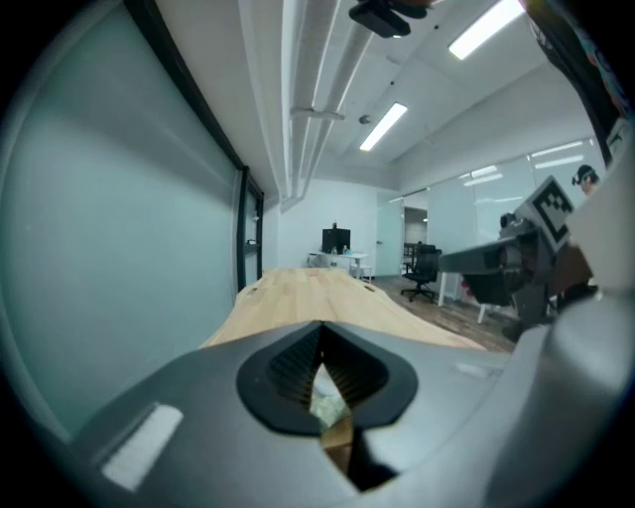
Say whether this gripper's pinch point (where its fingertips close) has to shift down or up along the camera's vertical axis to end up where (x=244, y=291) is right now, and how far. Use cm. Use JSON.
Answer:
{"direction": "down", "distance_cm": 17.7}

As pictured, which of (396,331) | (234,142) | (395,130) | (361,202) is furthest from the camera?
(361,202)

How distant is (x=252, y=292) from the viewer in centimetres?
74.8

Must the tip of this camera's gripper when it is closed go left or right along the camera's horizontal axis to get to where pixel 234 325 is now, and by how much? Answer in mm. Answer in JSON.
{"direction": "left", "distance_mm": 291}

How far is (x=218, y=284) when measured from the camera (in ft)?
3.555

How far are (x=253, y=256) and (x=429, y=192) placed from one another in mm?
4027

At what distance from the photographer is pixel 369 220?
3887mm

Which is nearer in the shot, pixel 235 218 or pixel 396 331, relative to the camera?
pixel 396 331

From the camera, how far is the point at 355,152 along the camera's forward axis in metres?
3.727

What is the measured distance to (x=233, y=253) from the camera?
1.367m

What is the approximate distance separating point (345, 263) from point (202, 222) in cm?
330.3

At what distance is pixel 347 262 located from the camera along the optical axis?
3790 mm

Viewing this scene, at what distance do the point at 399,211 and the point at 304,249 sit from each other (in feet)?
9.819

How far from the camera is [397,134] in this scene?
2.719m

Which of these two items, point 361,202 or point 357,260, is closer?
point 357,260

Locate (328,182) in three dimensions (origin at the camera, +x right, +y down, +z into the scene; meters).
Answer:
(0.203, -1.722, 3.625)

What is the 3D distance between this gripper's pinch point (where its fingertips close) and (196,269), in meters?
1.052

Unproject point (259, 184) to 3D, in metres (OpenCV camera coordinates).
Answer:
(-0.853, -0.910, 1.899)

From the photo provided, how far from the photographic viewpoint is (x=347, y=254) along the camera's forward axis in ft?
9.155

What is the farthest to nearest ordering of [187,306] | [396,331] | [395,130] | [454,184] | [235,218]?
1. [395,130]
2. [454,184]
3. [235,218]
4. [187,306]
5. [396,331]

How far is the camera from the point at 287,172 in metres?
2.199

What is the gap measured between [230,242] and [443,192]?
3.988 metres

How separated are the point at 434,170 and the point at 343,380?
4.205m

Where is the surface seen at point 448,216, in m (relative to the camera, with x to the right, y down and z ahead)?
(2.704, -0.690, 2.562)

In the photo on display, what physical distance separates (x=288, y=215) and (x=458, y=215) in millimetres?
3700

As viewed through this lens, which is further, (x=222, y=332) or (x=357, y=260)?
(x=357, y=260)

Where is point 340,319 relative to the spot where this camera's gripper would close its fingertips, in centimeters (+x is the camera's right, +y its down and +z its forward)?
(6.4, 20.1, 39.7)
